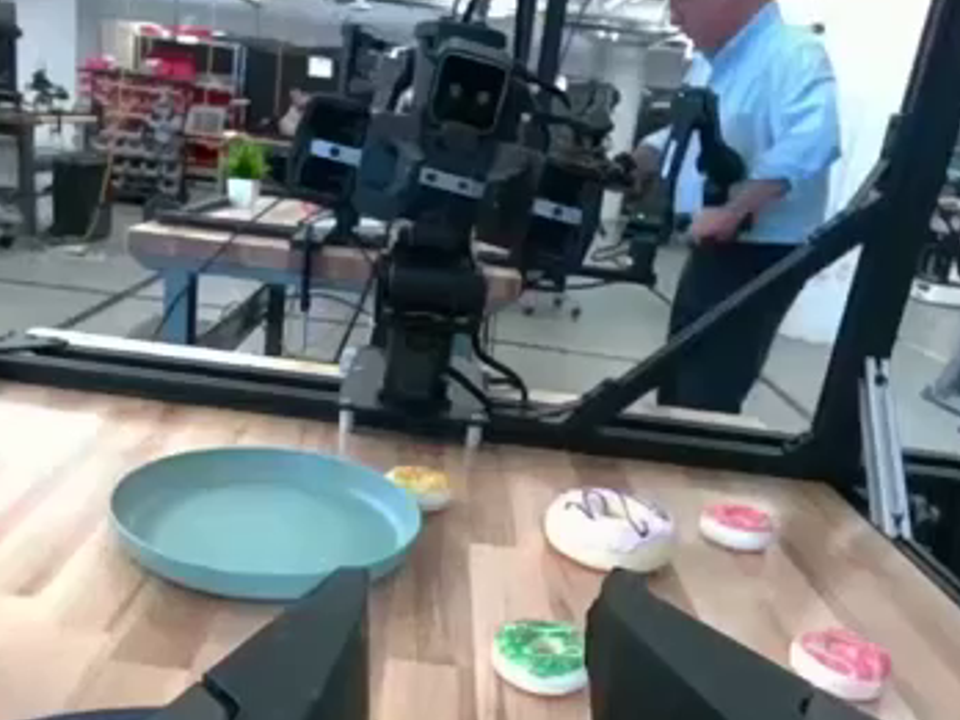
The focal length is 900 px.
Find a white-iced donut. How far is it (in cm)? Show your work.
Pixel: (611, 533)
Edges: (544, 525), (673, 534)
Apparent size = sqrt((673 - 544)**2 + (534 - 525)**2) = 129 px
Real size ~ 8.3 cm
Distance = focal length * real size / apparent size = 900 * 8.3 / 129 = 57.9 cm
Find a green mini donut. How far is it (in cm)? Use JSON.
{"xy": [536, 646], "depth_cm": 44.6}
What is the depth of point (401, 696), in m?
0.415
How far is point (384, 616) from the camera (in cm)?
48.2
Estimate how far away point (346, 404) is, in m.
0.765
